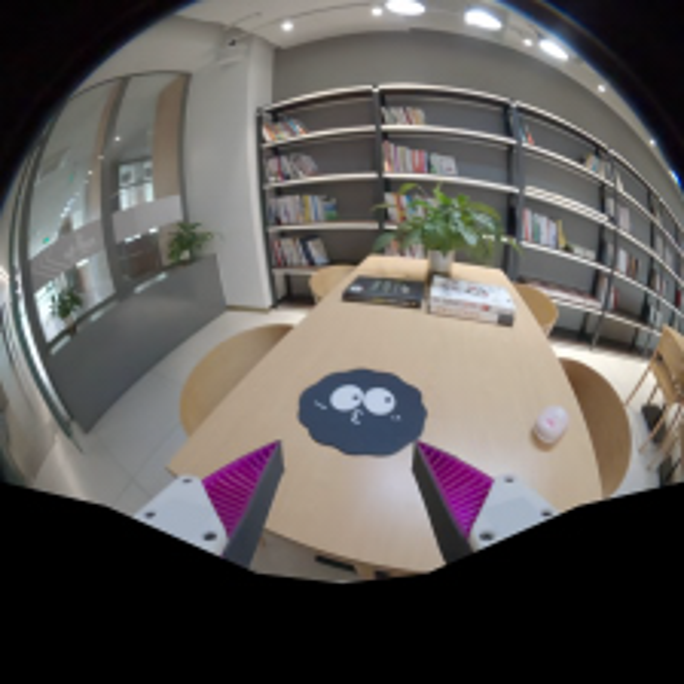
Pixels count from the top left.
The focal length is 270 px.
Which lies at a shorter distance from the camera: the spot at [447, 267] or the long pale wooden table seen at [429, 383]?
the long pale wooden table seen at [429, 383]
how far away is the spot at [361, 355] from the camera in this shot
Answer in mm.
580 mm
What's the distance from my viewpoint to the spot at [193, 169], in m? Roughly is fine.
2.08 m
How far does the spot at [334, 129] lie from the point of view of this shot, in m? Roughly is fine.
1.65 m
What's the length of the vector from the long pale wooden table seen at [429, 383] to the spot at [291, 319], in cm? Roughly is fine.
217 cm
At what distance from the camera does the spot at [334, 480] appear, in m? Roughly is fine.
0.33 m
